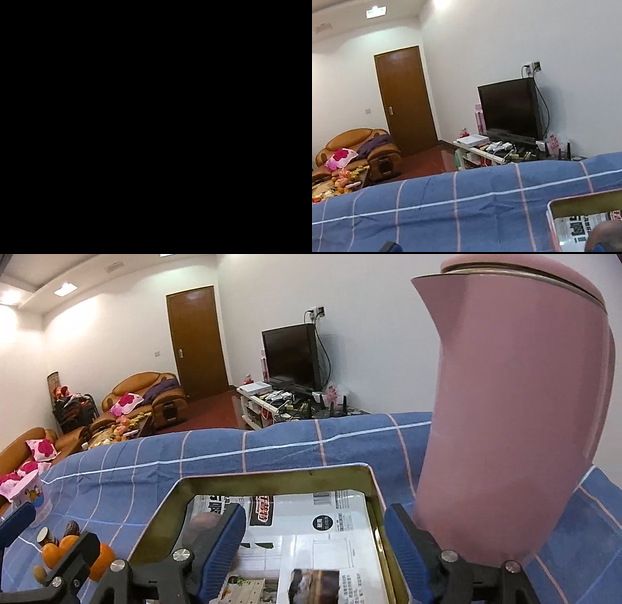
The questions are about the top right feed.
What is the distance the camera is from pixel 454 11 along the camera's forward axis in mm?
2729

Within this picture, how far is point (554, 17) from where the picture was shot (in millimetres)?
1324

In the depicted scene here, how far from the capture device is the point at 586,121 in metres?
1.264

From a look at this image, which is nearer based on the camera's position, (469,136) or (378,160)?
(469,136)

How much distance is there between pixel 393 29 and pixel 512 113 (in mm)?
3595

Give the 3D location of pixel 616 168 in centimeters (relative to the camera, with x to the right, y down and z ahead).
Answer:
(20.2, 4.9, 25.8)

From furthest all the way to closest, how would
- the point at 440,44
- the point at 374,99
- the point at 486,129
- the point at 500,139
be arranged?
the point at 374,99 > the point at 440,44 > the point at 486,129 > the point at 500,139

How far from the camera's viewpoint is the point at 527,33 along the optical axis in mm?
1622

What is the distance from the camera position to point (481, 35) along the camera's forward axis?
2.250 meters

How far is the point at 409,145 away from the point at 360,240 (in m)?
4.191

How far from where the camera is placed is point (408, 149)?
4368mm

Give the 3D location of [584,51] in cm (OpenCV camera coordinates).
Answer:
(66.5, -48.0, 117.7)

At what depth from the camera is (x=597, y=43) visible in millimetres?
1079

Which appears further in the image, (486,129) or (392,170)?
(392,170)

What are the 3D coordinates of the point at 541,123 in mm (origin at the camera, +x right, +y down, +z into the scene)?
(550, -31, 1642)

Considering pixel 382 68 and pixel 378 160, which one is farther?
pixel 382 68

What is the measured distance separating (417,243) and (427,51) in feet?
14.016

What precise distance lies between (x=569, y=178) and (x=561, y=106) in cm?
129.7

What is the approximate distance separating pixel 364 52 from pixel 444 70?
1811 millimetres

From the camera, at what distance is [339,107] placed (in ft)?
12.477

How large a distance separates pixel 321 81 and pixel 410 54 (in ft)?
5.996

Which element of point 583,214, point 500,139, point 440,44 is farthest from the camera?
point 440,44

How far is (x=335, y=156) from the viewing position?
3.116 m
